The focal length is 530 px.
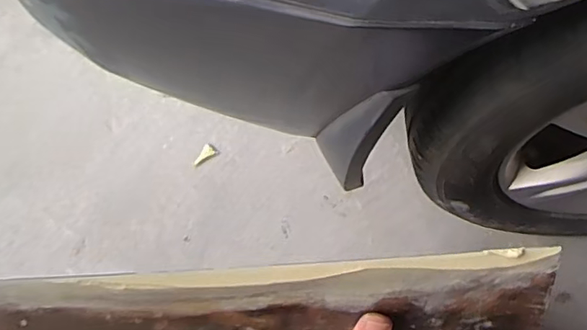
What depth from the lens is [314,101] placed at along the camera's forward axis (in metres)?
0.491

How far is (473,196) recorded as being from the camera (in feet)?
2.238

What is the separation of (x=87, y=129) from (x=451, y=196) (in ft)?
2.604

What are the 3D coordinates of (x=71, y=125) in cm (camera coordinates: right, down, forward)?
(-44.3, -8.3, 118.5)

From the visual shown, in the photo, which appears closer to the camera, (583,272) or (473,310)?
(473,310)

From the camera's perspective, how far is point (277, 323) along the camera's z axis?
0.346 metres

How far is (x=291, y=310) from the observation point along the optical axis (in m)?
0.335

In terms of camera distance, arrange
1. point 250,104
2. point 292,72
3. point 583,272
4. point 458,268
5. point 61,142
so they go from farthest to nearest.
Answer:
1. point 61,142
2. point 583,272
3. point 250,104
4. point 292,72
5. point 458,268

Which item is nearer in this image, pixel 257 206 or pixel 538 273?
pixel 538 273

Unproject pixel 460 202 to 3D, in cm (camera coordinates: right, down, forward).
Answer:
(22.9, 5.2, 70.6)

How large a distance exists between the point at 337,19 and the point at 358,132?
0.157 meters

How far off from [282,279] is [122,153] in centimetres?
89.4

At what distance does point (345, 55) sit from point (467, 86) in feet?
0.560

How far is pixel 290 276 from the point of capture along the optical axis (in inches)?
12.27

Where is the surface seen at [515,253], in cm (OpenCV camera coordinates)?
(12.7, 5.1, 29.0)

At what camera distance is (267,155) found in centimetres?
107.2

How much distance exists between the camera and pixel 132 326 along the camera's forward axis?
0.350 m

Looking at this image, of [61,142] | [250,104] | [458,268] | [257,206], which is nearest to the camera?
[458,268]

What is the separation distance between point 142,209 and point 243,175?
199 millimetres

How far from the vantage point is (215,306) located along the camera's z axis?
0.333 metres

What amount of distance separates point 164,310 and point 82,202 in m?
0.839

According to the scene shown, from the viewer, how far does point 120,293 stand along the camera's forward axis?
325 millimetres

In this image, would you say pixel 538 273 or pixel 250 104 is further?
pixel 250 104
